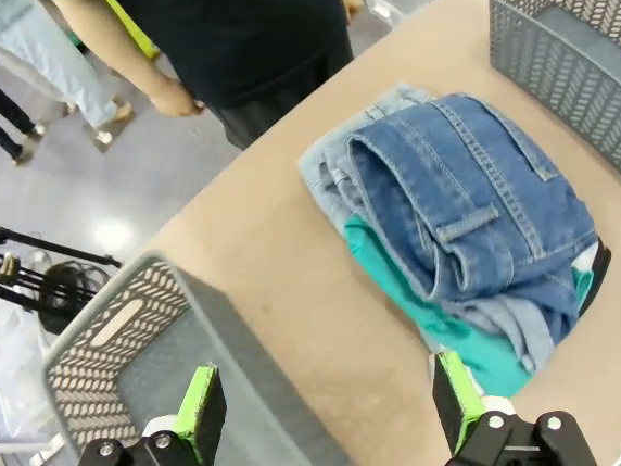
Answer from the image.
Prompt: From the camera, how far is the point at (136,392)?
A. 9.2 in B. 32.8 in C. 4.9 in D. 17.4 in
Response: D

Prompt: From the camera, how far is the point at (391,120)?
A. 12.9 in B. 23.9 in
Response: A

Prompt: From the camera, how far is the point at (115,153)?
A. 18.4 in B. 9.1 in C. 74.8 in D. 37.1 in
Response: C

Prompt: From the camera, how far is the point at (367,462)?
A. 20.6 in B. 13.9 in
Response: B

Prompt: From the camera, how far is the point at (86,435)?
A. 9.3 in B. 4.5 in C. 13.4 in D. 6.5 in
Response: C

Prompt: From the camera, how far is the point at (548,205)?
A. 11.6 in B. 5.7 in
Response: A

